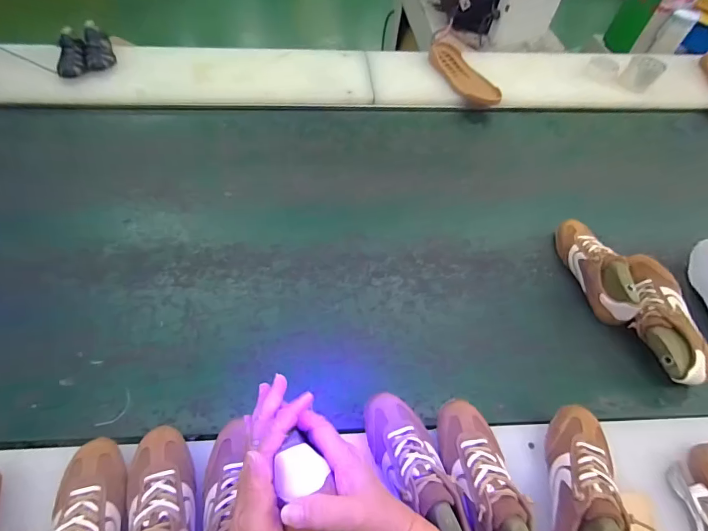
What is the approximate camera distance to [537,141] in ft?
3.763

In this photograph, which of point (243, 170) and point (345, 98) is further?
point (345, 98)

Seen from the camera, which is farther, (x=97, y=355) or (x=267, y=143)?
(x=267, y=143)

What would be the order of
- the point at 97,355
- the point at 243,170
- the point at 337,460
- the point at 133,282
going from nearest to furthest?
the point at 337,460 → the point at 97,355 → the point at 133,282 → the point at 243,170

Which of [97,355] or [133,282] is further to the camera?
[133,282]

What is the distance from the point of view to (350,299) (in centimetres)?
75.4

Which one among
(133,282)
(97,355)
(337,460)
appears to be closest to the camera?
(337,460)

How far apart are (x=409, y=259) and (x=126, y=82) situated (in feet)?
2.860

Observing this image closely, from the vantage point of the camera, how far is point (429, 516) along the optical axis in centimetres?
44.4

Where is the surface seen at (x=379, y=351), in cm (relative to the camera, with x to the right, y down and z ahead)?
(4.4, 15.7, 69.8)

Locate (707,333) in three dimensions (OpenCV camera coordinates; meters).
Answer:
(0.695, 0.136, 0.806)

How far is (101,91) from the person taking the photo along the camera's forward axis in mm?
985

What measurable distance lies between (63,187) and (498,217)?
1.008 meters

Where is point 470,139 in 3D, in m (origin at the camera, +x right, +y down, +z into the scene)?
(0.311, -0.339, 1.087)

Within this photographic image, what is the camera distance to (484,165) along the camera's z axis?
1.059 m

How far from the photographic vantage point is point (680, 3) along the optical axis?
1470mm

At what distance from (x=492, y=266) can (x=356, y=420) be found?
443 millimetres

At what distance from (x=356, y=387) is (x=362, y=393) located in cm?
1.4

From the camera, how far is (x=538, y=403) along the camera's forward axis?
0.678 m

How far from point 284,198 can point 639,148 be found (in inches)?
41.34

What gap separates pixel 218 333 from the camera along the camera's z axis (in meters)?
0.681

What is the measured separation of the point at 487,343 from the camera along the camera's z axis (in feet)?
2.409

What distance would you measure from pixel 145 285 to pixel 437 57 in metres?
1.033
